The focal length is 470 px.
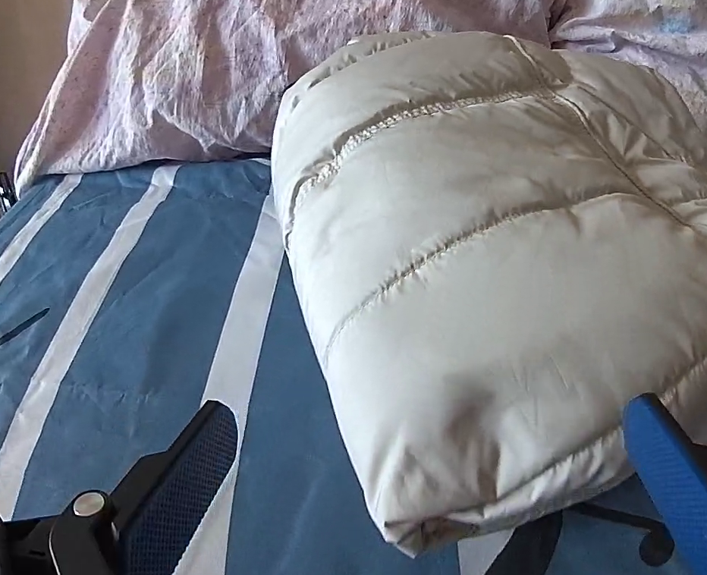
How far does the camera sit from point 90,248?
361mm

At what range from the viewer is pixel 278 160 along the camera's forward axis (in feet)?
0.98

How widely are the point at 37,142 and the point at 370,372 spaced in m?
0.50

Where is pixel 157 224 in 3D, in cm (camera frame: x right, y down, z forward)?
(-17.3, -5.3, 38.2)

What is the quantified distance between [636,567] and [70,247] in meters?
0.46

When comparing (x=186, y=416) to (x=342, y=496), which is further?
(x=186, y=416)

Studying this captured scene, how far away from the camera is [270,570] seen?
0.18 meters

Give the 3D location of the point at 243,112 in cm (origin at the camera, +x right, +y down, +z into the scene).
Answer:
(-10.7, -16.0, 40.7)

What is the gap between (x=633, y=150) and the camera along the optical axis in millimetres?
233

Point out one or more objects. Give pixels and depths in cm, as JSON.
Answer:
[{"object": "cream quilted puffer jacket", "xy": [510, 259], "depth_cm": 17.4}, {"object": "crumpled pink-lilac duvet", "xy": [403, 9], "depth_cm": 36.7}, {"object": "blue striped bed sheet", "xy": [92, 382], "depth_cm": 25.7}]

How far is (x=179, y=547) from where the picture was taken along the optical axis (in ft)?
0.28

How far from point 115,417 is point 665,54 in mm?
582

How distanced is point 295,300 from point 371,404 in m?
0.14

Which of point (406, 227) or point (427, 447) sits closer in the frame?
point (427, 447)

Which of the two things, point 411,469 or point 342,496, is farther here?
point 342,496

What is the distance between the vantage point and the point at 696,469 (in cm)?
6.7

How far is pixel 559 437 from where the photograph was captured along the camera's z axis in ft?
0.48

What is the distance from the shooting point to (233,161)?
1.444 ft
